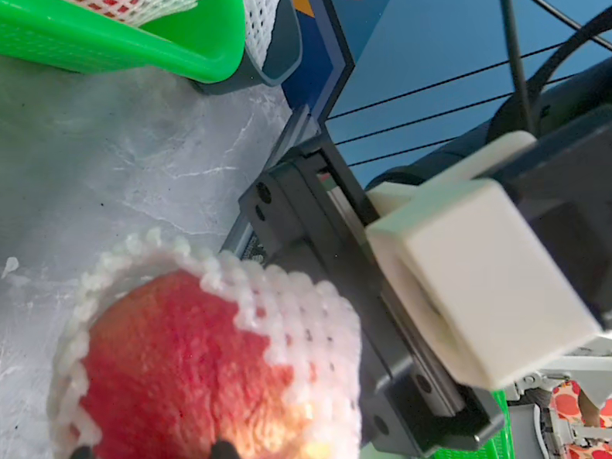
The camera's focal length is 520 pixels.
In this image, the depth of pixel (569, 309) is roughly 105 millimeters.
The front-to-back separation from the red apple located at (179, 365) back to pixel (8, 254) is 144 millimeters.
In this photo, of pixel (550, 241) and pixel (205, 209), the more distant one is pixel (205, 209).
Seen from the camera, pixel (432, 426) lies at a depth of 192 millimeters.
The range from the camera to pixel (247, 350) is 105 millimeters.
